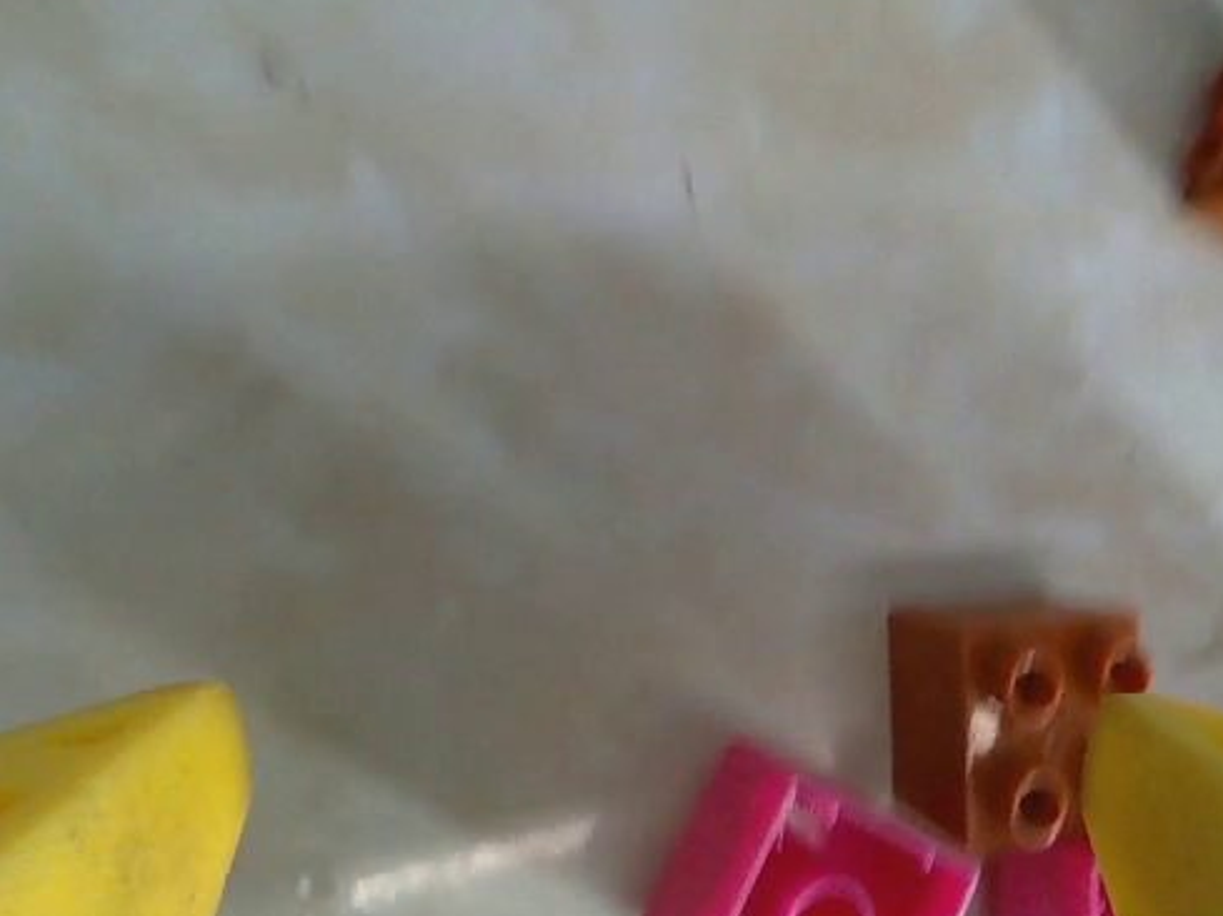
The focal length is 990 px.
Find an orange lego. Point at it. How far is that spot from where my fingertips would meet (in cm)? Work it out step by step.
Where the fingertips would meet: at (667, 740), depth: about 9.4 cm
Orange lego: at (1001, 687), depth: about 13.5 cm
Ahead = object depth - fingertip depth = 13.5 - 9.4 = 4.1 cm
Right of the fingertips: about 4.6 cm
Down from the fingertips: about 0.8 cm
Straight-line distance = sqrt(ahead^2 + right^2 + down^2) = sqrt(4.1^2 + 4.6^2 + 0.8^2) = 6.2 cm
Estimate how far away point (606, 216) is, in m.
0.143
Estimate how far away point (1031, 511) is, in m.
0.163
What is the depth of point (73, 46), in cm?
12.2
